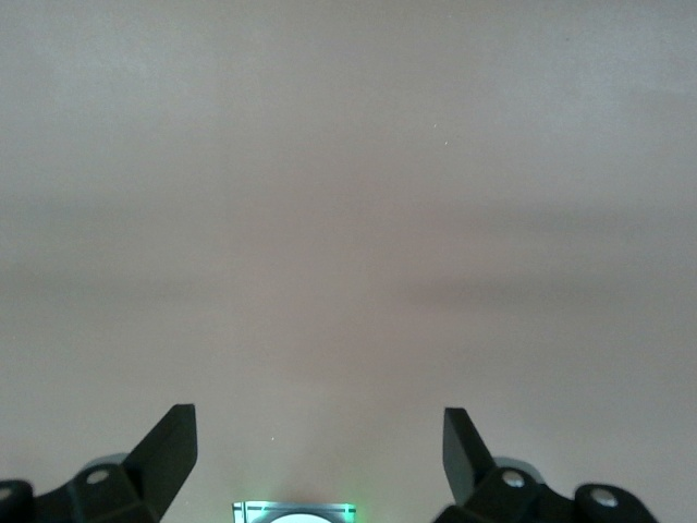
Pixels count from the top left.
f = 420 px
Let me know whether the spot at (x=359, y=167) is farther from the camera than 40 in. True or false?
False.
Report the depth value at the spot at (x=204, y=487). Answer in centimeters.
Close to 65.2 cm.
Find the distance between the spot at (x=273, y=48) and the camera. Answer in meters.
Roughly 0.456 m from the viewpoint.
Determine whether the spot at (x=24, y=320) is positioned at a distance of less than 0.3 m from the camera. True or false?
False.
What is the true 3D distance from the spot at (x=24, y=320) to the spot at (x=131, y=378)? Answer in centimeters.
They're about 15.6 cm apart.
